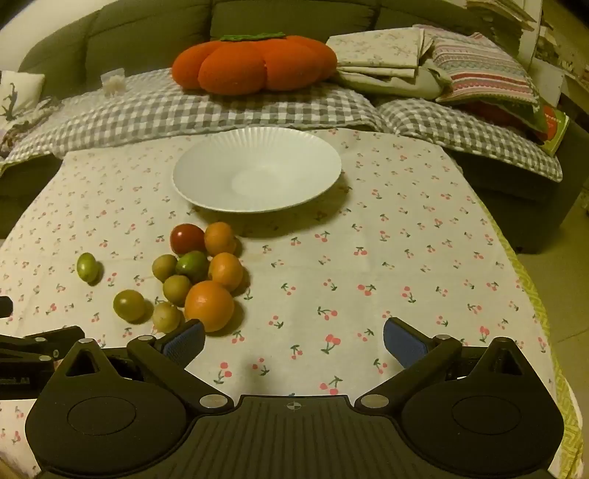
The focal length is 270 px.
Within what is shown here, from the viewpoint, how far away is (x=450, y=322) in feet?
0.734

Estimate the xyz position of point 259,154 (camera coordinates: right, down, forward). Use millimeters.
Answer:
(-52, -147, 380)

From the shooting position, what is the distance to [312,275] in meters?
0.257

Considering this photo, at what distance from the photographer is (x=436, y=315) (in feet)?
0.752

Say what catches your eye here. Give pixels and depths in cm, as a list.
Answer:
- tablecloth (368, 258): 27.4 cm
- empty plate (258, 173): 36.6 cm

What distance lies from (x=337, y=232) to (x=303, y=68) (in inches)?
13.57

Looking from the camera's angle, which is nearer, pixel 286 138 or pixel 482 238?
pixel 482 238

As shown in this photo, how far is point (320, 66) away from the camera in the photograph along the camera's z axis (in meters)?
0.442

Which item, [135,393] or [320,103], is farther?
[320,103]

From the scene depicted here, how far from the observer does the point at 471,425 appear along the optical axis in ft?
0.134

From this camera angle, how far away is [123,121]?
17.06 inches

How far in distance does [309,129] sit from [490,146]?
1.368ft

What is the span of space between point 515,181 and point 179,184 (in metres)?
0.748

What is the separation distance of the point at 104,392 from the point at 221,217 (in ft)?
0.895

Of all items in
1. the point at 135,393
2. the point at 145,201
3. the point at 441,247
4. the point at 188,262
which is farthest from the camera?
the point at 145,201

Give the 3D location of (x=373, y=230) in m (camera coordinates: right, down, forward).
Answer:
(0.089, -0.029, 0.302)

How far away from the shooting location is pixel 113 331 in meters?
0.207

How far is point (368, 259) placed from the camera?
0.273 m
